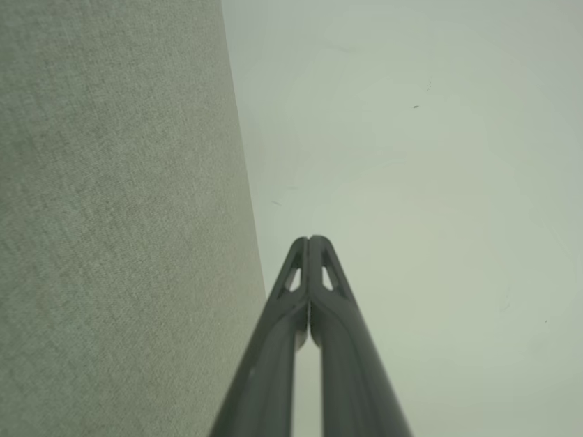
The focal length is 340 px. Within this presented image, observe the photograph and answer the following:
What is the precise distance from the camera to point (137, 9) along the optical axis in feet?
0.783

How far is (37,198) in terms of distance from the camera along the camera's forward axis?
15.6 cm

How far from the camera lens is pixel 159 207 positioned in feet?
0.831

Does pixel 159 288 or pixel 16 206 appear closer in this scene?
pixel 16 206

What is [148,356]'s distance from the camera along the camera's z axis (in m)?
0.235

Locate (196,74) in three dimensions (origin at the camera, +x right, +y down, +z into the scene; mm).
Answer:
(-92, -140, 341)

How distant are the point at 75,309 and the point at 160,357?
9.5 centimetres

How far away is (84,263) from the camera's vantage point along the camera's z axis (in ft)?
0.592

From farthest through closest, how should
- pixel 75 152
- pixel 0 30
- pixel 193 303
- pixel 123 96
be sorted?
pixel 193 303 > pixel 123 96 > pixel 75 152 > pixel 0 30

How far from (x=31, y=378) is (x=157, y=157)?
0.523 feet

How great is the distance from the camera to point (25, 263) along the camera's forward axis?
0.149 m

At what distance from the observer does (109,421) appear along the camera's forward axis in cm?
19.6

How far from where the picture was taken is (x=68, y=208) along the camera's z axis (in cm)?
17.2

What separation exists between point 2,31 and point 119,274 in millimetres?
130

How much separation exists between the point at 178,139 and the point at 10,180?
6.29 inches

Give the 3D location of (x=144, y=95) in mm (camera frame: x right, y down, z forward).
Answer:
(-101, -85, 242)

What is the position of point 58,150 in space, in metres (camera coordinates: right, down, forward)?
(-0.112, -0.033, 0.167)

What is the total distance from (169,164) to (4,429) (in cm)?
19.0

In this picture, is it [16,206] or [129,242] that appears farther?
[129,242]

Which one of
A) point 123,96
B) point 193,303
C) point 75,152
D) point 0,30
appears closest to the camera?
point 0,30

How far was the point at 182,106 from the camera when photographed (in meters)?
0.304

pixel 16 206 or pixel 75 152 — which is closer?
pixel 16 206

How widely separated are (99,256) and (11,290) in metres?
0.051
